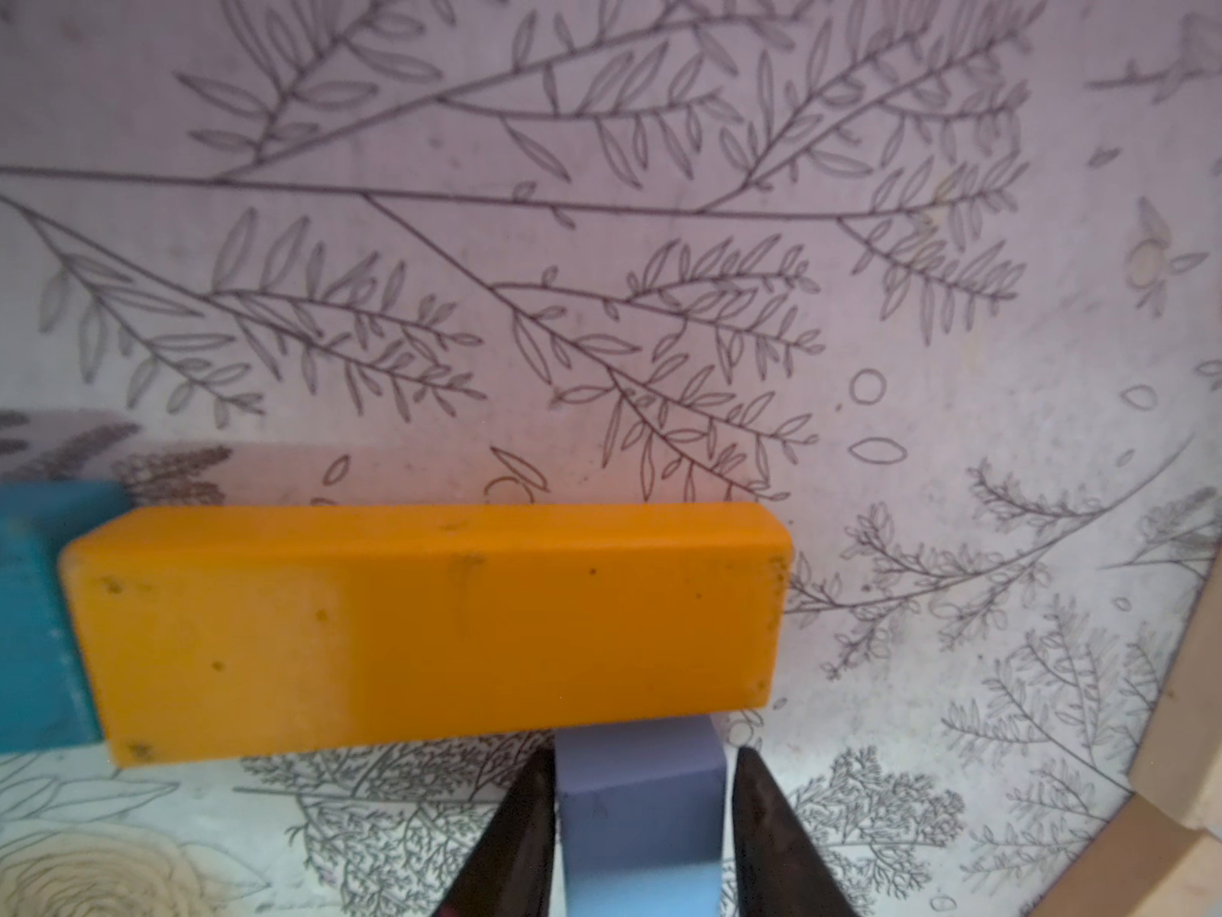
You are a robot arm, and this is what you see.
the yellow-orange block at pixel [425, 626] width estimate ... 0.031 m.
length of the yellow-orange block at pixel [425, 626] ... 0.090 m.
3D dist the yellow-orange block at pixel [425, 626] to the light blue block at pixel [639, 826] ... 0.046 m.
